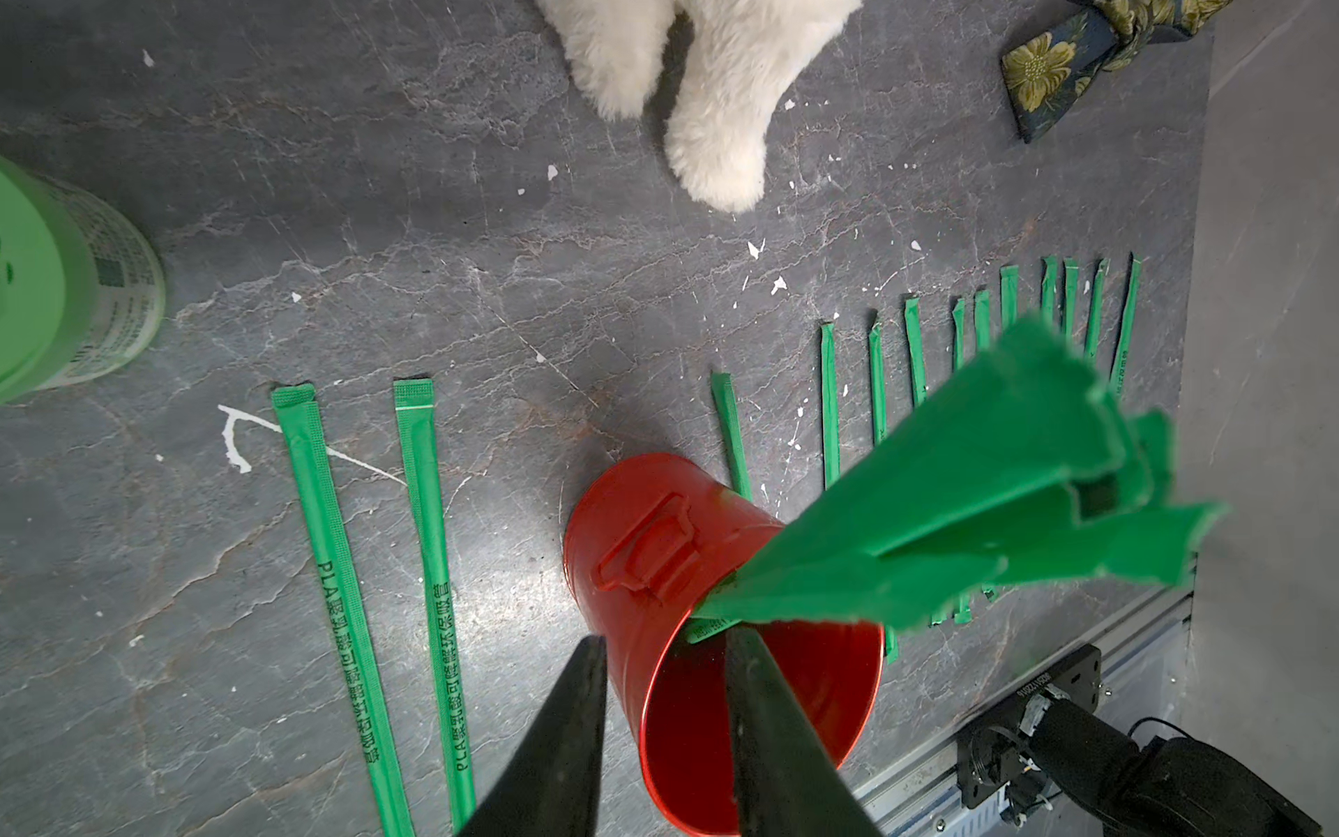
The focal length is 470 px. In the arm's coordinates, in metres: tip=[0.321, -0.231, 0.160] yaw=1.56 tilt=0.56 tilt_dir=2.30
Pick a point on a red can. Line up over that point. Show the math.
Red can: at (639, 579)
Where the gripper would land: (543, 484)
Error right in the picture ≈ 0.014 m
Error up in the picture ≈ -0.010 m
Picture right, in the arm's axes = (cos(yaw), sin(yaw)) = (cos(1.56), sin(1.56)) = (0.011, 1.000)
Picture up, in the arm's axes = (-sin(yaw), cos(yaw)) = (-1.000, 0.011)
Move = error right × picture right + error up × picture up = 0.014 × (0.011, 1.000) + (-0.010) × (-1.000, 0.011) = (0.010, 0.014) m
Goal = tip + move = (0.321, -0.231) + (0.010, 0.014) = (0.331, -0.217) m
Length of the move = √(0.010² + 0.014²) = 0.017 m
Already lined up (within 0.02 m)? 0.017 < 0.02, so yes
